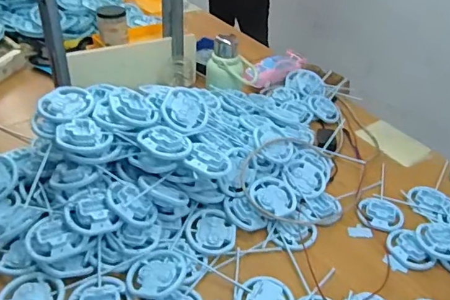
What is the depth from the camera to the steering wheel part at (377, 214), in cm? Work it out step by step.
Opposite edges: (357, 208), (404, 220)
Real size parallel to the image plane ≈ 11.0 cm
Apparent size = √((404 − 357)² + (220 − 208)²) = 49 px
Focal length ≈ 450 px
Depth = focal length × real size / apparent size = 450 × 11.0 / 49 = 101.0 cm
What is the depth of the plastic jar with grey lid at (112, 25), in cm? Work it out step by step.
Opposite edges: (112, 4), (112, 45)
Real size parallel to the image plane ≈ 12.1 cm
Apparent size = 45 − 4 = 41 px
Depth = focal length × real size / apparent size = 450 × 12.1 / 41 = 132.8 cm
